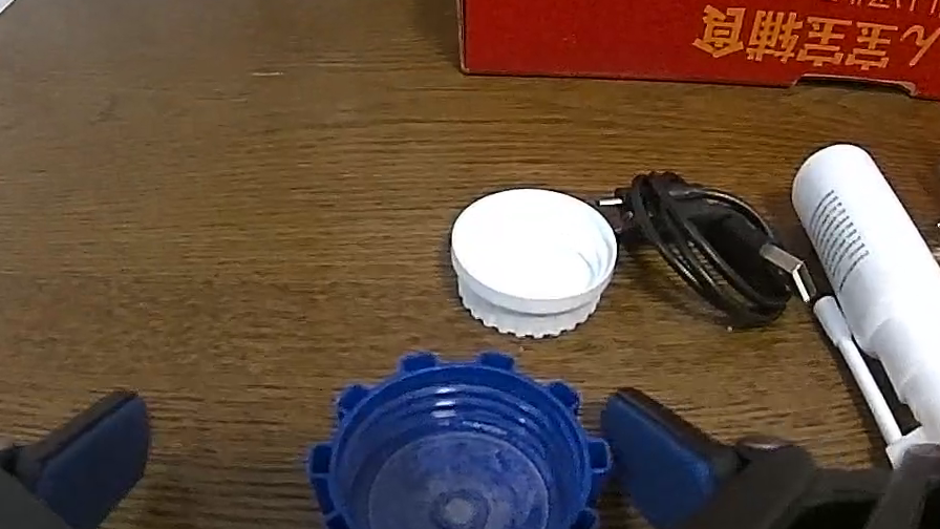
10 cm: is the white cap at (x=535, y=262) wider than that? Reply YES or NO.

NO

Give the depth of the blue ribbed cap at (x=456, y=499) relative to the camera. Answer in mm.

Looks like 144 mm.

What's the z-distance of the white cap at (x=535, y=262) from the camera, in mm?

Close to 185 mm.

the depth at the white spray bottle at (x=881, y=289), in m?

It's roughly 0.159 m from the lens.

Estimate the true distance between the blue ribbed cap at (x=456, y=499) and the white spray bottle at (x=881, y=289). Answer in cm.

Around 11.3 cm, point to point.

